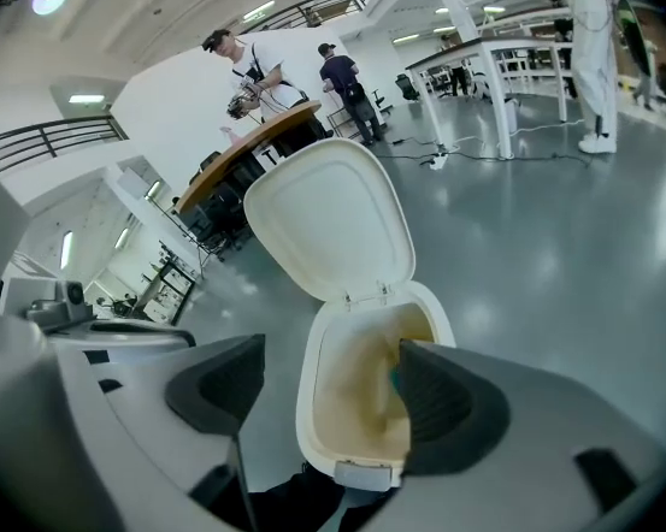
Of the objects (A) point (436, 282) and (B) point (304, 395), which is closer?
(B) point (304, 395)

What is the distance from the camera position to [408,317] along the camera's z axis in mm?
285

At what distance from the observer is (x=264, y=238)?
237 millimetres

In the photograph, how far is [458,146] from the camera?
44.75 inches

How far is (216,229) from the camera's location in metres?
1.98

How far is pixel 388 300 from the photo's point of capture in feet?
0.90

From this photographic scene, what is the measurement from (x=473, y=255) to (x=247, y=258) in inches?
75.29

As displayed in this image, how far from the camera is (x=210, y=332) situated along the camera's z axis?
4.364ft

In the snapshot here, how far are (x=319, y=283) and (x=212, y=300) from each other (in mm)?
1883

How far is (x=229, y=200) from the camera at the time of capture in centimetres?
212.2

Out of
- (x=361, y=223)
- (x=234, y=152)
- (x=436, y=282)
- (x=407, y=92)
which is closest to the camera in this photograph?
(x=361, y=223)

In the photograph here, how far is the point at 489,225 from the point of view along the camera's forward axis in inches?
25.11

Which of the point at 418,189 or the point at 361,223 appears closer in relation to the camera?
the point at 361,223

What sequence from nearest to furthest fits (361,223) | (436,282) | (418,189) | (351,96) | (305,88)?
(361,223) → (436,282) → (418,189) → (351,96) → (305,88)

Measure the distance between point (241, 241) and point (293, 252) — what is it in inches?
96.33

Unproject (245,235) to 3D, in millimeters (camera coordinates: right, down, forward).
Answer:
(-1266, -433, 2432)

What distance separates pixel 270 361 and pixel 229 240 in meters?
2.09

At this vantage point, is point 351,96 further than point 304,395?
Yes

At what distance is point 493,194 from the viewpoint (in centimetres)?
71.0

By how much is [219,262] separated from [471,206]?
2786 mm

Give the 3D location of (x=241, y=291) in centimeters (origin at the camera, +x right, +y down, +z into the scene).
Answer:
(-78.1, 22.8, 145.2)

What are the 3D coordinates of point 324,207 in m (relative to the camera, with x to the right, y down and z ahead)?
(-0.010, -0.071, 0.212)

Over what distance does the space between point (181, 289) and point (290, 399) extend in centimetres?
290.1
